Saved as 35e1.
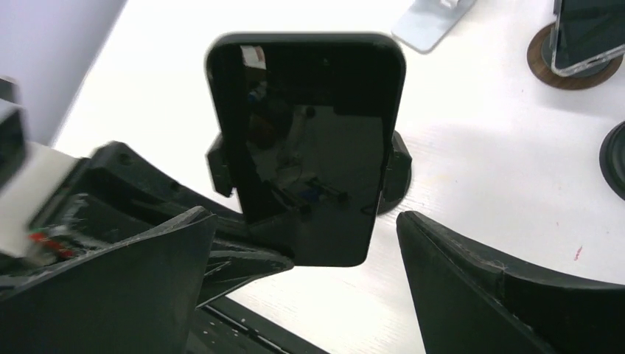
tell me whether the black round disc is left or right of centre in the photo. right
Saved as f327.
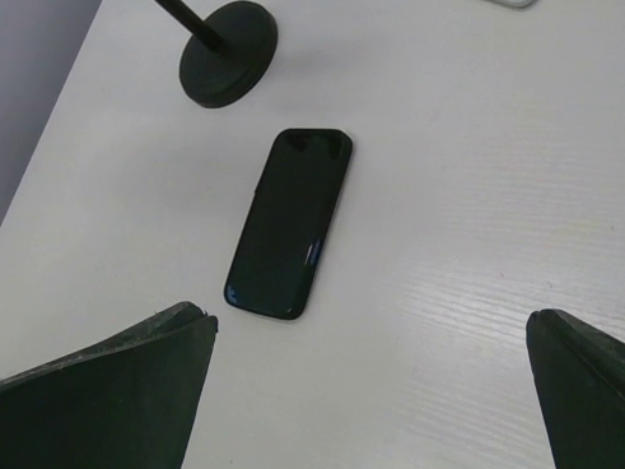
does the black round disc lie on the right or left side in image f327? left
